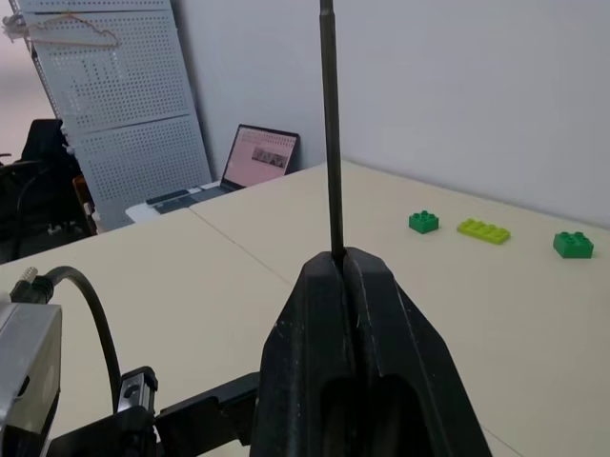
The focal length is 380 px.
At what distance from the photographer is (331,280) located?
0.08 m

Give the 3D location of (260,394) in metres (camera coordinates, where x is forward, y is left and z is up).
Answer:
(0.060, 0.007, -0.026)

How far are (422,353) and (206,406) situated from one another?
11.1 cm

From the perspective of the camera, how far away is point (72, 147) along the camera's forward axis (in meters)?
1.40

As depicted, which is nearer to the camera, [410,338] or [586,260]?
[410,338]

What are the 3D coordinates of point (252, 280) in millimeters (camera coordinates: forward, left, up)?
(498, 68, -65)

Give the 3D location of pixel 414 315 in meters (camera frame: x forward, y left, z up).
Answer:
(0.069, -0.020, -0.016)

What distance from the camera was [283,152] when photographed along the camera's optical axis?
108.5cm

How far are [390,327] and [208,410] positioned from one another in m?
0.11

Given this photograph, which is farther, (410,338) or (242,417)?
(242,417)

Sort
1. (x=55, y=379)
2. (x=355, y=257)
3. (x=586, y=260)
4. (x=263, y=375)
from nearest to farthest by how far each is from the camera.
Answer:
(x=263, y=375), (x=355, y=257), (x=55, y=379), (x=586, y=260)

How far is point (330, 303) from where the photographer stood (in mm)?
71

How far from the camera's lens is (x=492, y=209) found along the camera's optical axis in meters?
0.60

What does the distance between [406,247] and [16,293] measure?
0.47 m

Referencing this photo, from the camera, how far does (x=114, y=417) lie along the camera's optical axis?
5.02 inches

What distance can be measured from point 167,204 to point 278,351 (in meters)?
1.24

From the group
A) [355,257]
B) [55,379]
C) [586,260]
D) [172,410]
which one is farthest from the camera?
[586,260]

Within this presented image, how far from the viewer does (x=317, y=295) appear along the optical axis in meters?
0.07

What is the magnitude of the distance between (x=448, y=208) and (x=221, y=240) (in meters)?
0.38

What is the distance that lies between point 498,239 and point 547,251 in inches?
2.27

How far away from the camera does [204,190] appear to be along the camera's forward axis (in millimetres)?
1295

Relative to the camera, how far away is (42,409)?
106mm
